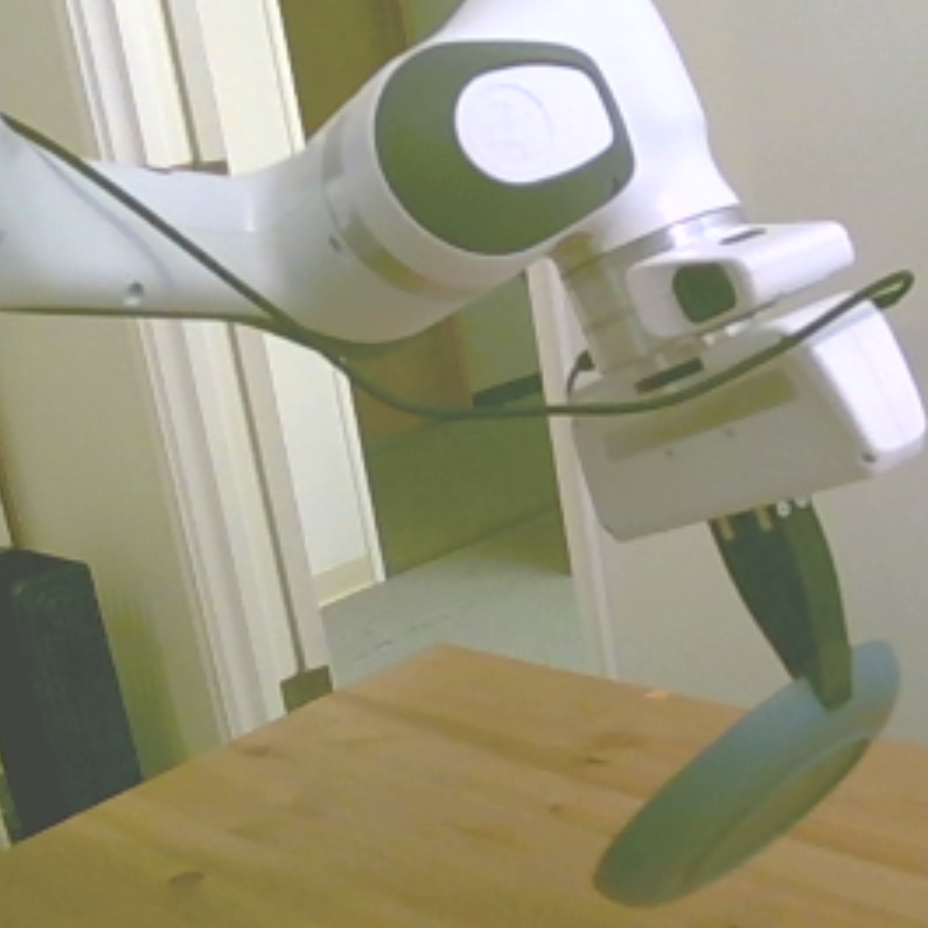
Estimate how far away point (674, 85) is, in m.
0.579
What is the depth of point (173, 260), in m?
0.560
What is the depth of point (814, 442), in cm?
55.5
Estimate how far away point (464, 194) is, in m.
0.507
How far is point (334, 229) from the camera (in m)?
0.547
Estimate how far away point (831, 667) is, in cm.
61.7
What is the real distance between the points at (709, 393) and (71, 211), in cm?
26.6
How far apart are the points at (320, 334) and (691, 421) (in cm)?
17.0
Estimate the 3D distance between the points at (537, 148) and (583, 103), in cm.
3.0
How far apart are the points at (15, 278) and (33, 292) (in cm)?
1.9
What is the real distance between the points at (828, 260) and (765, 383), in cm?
5.6
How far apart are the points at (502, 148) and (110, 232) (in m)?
0.162
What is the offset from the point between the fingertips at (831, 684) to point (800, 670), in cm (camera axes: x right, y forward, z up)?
-1.5, -0.5, 0.7
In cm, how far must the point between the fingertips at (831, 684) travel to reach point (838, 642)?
2.2
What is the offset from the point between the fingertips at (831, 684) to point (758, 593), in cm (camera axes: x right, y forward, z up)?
-3.4, -0.1, 4.2
